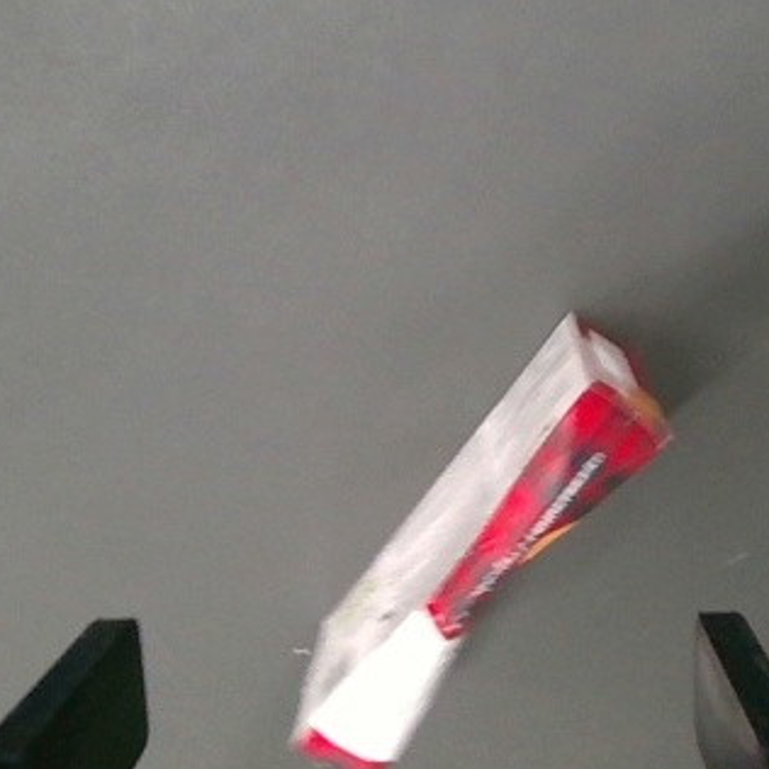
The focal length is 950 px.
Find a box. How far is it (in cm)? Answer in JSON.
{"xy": [487, 541], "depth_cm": 37.3}
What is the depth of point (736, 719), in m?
0.12
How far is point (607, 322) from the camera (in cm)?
46.4
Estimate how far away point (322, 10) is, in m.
0.42
